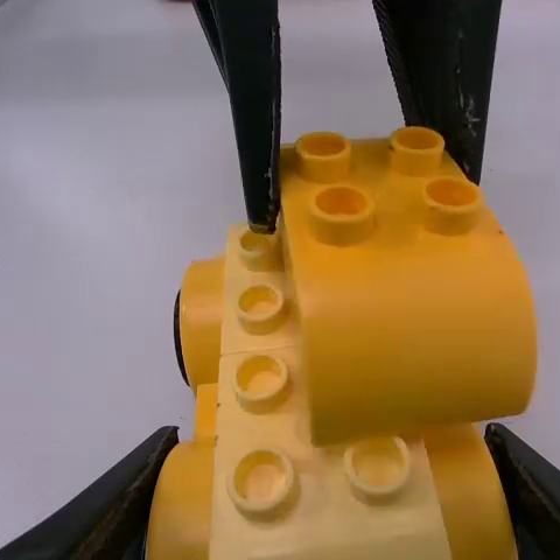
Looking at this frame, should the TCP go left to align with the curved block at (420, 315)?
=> No.
